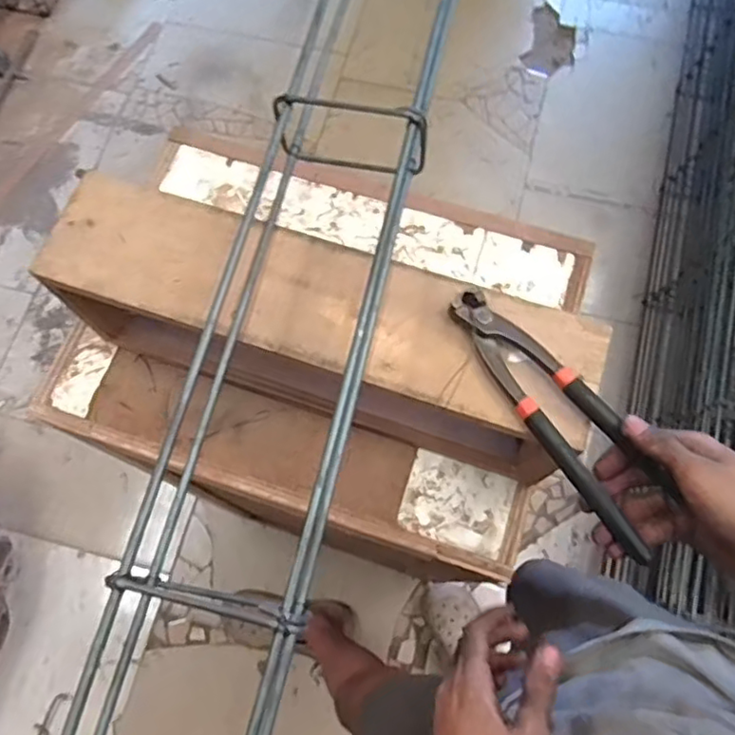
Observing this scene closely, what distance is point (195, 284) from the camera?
49.1 cm

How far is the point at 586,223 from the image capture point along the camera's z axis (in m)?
1.78

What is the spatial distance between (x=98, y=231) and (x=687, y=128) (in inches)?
68.19

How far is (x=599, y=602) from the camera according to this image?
0.63 meters

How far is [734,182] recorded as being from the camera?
4.483 feet

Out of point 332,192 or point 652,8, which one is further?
point 652,8

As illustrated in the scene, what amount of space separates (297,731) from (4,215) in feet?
5.19

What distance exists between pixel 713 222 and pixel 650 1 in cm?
113.3

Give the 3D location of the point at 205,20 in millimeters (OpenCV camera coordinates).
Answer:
(-536, -1149, 2068)

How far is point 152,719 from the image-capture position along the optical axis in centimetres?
138.6

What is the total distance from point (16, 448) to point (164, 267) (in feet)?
4.17

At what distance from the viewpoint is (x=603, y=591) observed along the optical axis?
66.3cm

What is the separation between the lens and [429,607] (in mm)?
1361

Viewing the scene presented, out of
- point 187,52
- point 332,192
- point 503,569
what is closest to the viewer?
point 503,569

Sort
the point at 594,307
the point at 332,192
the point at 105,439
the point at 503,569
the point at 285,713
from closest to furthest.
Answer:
1. the point at 503,569
2. the point at 105,439
3. the point at 332,192
4. the point at 285,713
5. the point at 594,307

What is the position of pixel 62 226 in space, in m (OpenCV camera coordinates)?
(-0.253, -0.117, 0.517)

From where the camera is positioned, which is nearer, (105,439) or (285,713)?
(105,439)

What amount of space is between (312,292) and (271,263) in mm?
42

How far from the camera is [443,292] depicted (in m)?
0.49

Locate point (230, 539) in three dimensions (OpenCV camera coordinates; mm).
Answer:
(-327, 411, 1491)

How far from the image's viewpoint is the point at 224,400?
0.61m

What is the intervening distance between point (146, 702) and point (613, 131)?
2.01m

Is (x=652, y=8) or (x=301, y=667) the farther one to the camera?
(x=652, y=8)
